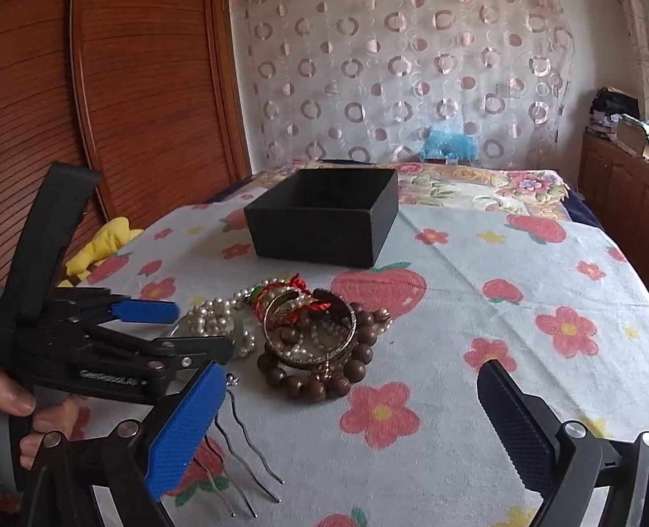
What's the z-distance of the point at (239, 431) from the camera? As far as I can tell, the point at (239, 431) is 0.16m from the camera.
Find how much deeper the point at (340, 80) is than the point at (220, 133) in this image. The camera's distance to the point at (340, 80) is greater than its distance to the point at (220, 133) by 0.57m.
Quick one: the point at (501, 244) nearer the lens than the point at (346, 112)? Yes
